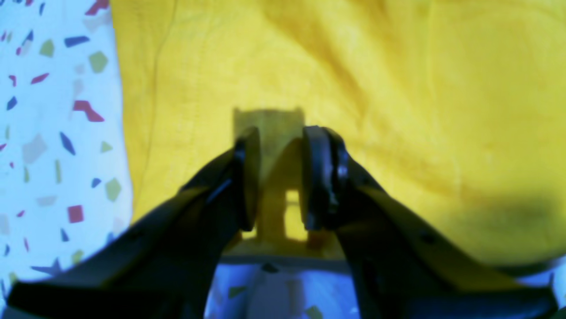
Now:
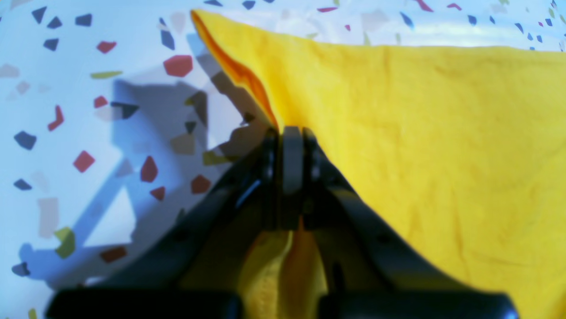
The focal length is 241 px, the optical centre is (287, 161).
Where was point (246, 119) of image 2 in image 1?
out of view
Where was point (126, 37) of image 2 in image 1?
out of view
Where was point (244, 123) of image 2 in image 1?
out of view
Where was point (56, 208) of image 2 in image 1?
out of view
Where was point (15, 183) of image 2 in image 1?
out of view
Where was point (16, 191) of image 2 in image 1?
out of view
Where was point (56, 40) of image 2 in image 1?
out of view
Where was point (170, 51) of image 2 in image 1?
out of view
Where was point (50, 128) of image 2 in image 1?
out of view
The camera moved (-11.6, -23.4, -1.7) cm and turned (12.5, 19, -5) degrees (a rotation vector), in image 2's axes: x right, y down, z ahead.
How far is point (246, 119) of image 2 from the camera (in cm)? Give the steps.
In image 1: out of view, so can't triangulate
Depth ≈ 13.1 cm
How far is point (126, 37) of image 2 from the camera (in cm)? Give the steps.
In image 1: out of view, so can't triangulate
Depth ≈ 12.4 cm
